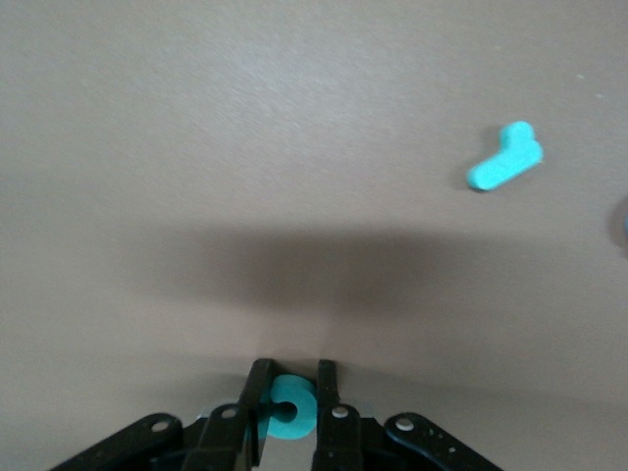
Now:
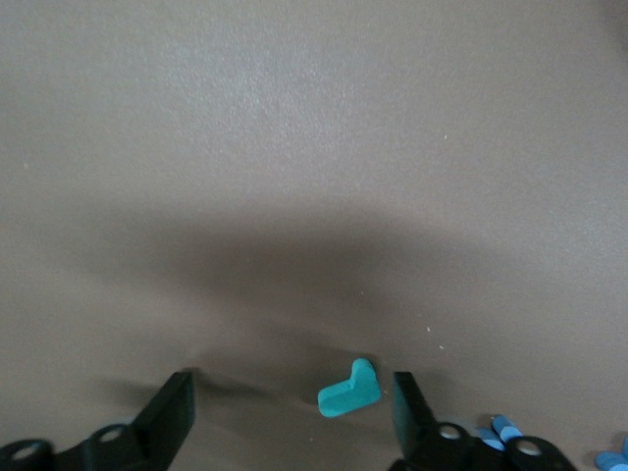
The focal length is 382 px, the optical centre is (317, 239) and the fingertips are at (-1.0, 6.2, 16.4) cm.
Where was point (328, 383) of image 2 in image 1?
[475, 162]
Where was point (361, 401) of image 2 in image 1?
[522, 162]
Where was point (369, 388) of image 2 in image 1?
[528, 147]
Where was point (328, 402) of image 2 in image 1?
[482, 174]
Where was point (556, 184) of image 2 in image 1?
out of view
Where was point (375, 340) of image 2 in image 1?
[520, 105]
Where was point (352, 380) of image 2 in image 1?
[506, 147]
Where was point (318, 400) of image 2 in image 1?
[468, 178]
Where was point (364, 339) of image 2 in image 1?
[506, 107]
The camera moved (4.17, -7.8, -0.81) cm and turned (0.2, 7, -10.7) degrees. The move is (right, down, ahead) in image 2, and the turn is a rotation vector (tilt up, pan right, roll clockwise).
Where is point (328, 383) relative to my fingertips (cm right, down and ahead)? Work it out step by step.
Match in image 1: (475, 162)
Lens distortion: small
Without the rotation = (475, 162) rotated by (-0.2, -7, 10.7) degrees = (434, 192)
Disparity in y = 192 - 383 = -191 px
Pixels from centre = 192 - 239 = -47 px
Depth = (focal length × move down - pixels from centre × move ahead) / disparity = (382 × (-7.8) - (-47) × (-0.81)) / (-191) = (-2979.6 - 38.07) / (-191) = -3017.67 / (-191) = 15.8 cm
Right of the camera = (x - centre x) × depth / focal length = (328 - 317) × 15.8 / 382 = 0.5 cm
Down from the camera = (y - centre y) × depth / focal length = (383 - 239) × 15.8 / 382 = 6.0 cm
From the fingertips = (right, down, depth) - fingertips = (0.5, 6.0, 15.8) - (-1.0, 6.2, 16.4) = (1.5, -0.2, -0.6) cm
Is that point where the fingertips would close? yes
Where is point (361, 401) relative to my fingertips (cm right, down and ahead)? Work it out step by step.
Match in image 1: (522, 162)
Lens distortion: small
Without the rotation = (522, 162) rotated by (-0.2, -7, 10.7) degrees = (475, 201)
Disparity in y = 201 - 401 = -200 px
Pixels from centre = 201 - 239 = -38 px
Depth = (focal length × move down - pixels from centre × move ahead) / disparity = (382 × (-7.8) - (-38) × (-0.81)) / (-200) = (-2979.6 - 30.78) / (-200) = -3010.38 / (-200) = 15.1 cm
Right of the camera = (x - centre x) × depth / focal length = (361 - 317) × 15.1 / 382 = 1.7 cm
Down from the camera = (y - centre y) × depth / focal length = (401 - 239) × 15.1 / 382 = 6.4 cm
From the fingertips = (right, down, depth) - fingertips = (1.7, 6.4, 15.1) - (-1.0, 6.2, 16.4) = (2.7, 0.2, -1.3) cm
Is that point where the fingertips would close? maybe
